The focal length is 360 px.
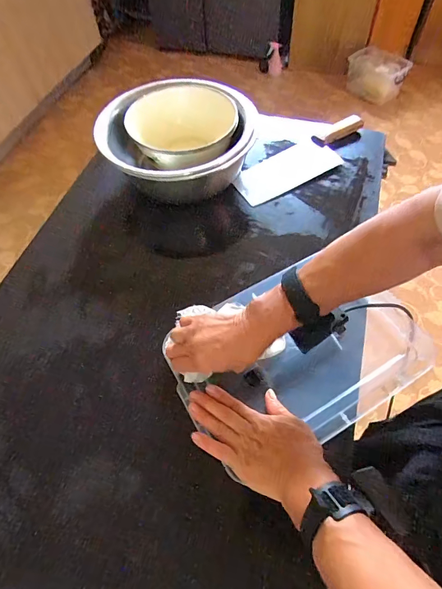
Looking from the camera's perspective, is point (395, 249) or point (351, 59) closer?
point (395, 249)

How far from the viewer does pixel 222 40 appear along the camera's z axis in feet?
7.241

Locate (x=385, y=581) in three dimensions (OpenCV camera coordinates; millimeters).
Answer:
(116, 204, 241)

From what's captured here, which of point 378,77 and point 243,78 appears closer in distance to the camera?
point 378,77

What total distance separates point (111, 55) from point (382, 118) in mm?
1578

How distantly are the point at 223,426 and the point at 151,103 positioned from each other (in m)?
0.604

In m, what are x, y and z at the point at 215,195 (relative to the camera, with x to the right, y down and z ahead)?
(-0.010, -0.181, 0.663)

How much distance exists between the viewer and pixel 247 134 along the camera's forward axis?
0.637 metres

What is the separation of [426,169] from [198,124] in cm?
151.9

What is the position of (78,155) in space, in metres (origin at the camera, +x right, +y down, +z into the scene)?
(-0.715, -0.699, 1.861)

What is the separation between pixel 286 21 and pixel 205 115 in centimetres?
179.6

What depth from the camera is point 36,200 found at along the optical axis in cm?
180.3

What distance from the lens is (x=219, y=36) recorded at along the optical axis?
2.175m

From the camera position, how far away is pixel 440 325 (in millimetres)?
1322

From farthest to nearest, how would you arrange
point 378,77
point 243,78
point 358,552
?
point 243,78, point 378,77, point 358,552

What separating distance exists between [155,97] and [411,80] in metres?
1.956

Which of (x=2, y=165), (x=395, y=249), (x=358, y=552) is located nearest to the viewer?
(x=358, y=552)

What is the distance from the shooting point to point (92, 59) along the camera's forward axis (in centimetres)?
209.6

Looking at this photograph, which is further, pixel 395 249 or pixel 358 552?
pixel 395 249

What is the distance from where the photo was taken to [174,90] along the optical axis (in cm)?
70.1

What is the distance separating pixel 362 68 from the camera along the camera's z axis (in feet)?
6.696

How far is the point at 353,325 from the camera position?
50.0 cm

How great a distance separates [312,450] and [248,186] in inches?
21.66
